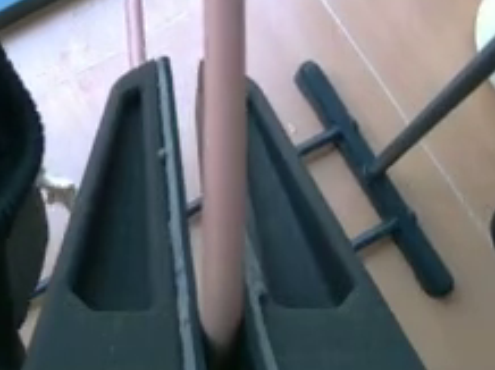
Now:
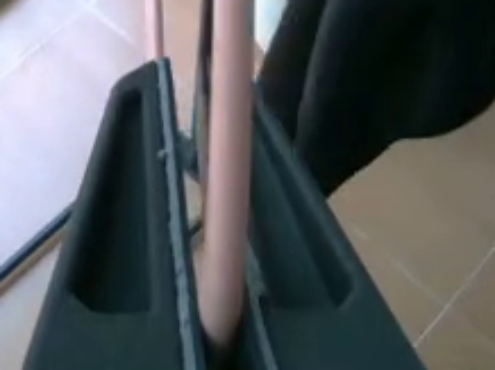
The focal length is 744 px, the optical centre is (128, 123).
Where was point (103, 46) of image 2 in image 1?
[299, 10]
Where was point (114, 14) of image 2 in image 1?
out of view
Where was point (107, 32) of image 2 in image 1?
out of view
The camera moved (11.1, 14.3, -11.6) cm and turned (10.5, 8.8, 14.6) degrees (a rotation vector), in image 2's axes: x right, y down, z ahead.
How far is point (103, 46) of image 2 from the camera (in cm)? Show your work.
In image 1: (299, 10)
Lens distortion: small
With the camera's turn undone = (299, 10) rotated by (-10.5, -8.8, -14.6) degrees = (166, 123)
Shift in y = 123 − 46 = 77 px
Pixels from centre = 123 − 123 = 0 px
Depth = (focal length × move down − pixels from centre × move ahead) ÷ shift = (744 × 14.3 − 0 × (-11.6)) ÷ 77 = (10639.2 − 0) ÷ 77 = 10639.2 ÷ 77 = 138.2 cm
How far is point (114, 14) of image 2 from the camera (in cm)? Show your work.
In image 1: out of view, so can't triangulate
Estimated depth ≈ 141.0 cm
